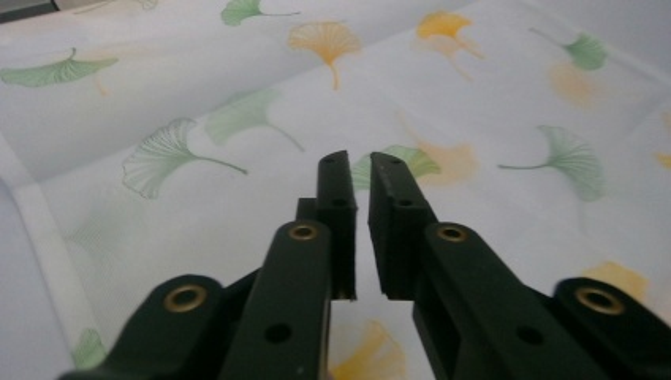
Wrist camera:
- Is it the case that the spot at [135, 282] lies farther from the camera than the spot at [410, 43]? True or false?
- false
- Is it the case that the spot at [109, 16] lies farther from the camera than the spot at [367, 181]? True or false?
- true
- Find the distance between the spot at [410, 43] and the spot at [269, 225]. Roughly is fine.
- Just about 19cm.
